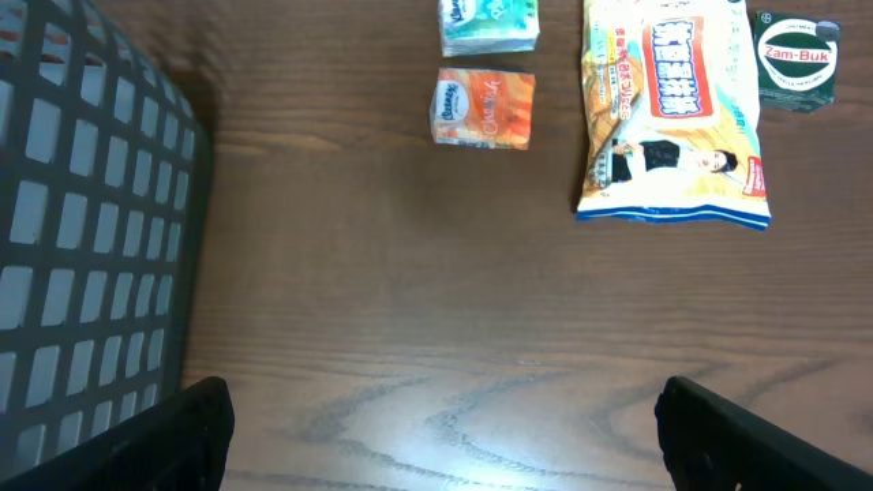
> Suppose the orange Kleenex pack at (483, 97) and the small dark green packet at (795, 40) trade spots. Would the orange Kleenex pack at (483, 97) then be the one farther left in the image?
no
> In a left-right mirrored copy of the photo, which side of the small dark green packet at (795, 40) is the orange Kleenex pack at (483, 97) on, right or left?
right
